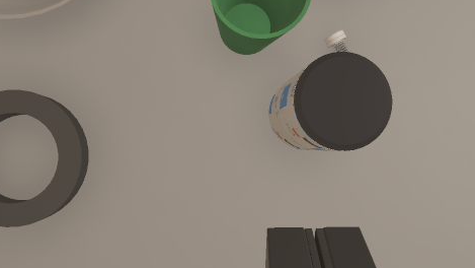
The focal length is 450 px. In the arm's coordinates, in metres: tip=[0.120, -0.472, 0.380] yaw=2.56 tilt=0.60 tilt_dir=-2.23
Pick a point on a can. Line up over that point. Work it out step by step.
Can: at (332, 104)
Spot straight below the gripper: (232, 175)
Gap right in the picture ~ 0.058 m
Gap up in the picture ~ 0.054 m
Picture right, in the arm's axes = (cos(yaw), sin(yaw)) = (cos(2.56), sin(2.56)) = (-0.836, 0.549)
Picture up, in the arm's axes = (-sin(yaw), cos(yaw)) = (-0.549, -0.836)
Move = gap right * picture right + gap up * picture up = 0.058 * (-0.836, 0.549) + 0.054 * (-0.549, -0.836) = (-0.078, -0.013) m
New position = tip + move = (0.120, -0.472) + (-0.078, -0.013) = (0.042, -0.485) m
Distance to move = sqrt((-0.078)**2 + (-0.013)**2) = 0.079 m
Lined up before moving (within 0.02 m)? 0.079 >= 0.02, so no
